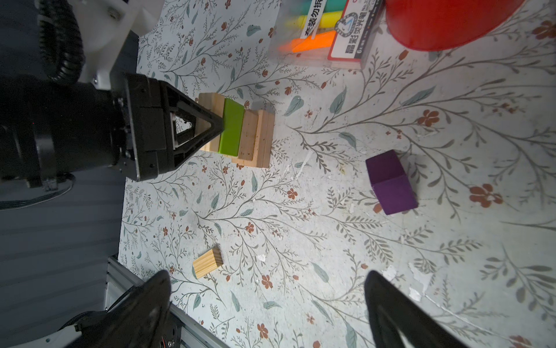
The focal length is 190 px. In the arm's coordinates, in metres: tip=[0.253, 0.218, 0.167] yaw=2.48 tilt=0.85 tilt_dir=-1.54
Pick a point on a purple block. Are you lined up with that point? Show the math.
Purple block: at (391, 185)
Spot straight below the gripper: (346, 234)
Offset right in the image ≈ 0.050 m
Offset up in the image ≈ 0.049 m
Image right, in the arm's axes = (cos(yaw), sin(yaw)) = (cos(2.48), sin(2.48)) = (-0.789, 0.614)
Image up, in the arm's axes = (-sin(yaw), cos(yaw)) = (-0.614, -0.789)
Move = offset right × image right + offset up × image up = 0.050 × (-0.789, 0.614) + 0.049 × (-0.614, -0.789) = (-0.070, -0.008) m
New position = tip + move = (0.253, 0.218) + (-0.070, -0.008) = (0.183, 0.210) m
Distance to move = √((-0.070)² + (-0.008)²) = 0.070 m
Lined up (within 0.02 m)? 0.070 ≥ 0.02, so no
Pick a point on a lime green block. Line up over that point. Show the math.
Lime green block: at (230, 135)
Spot straight below the gripper: (346, 234)
Offset right in the image ≈ -0.106 m
Offset up in the image ≈ 0.108 m
Image right, in the arm's axes = (cos(yaw), sin(yaw)) = (cos(2.48), sin(2.48)) = (-0.789, 0.614)
Image up, in the arm's axes = (-sin(yaw), cos(yaw)) = (-0.614, -0.789)
Move = offset right × image right + offset up × image up = -0.106 × (-0.789, 0.614) + 0.108 × (-0.614, -0.789) = (0.017, -0.150) m
New position = tip + move = (0.253, 0.218) + (0.017, -0.150) = (0.270, 0.068) m
Distance to move = √(0.017² + (-0.150)²) = 0.151 m
Lined up already (within 0.02 m)? 0.151 ≥ 0.02, so no
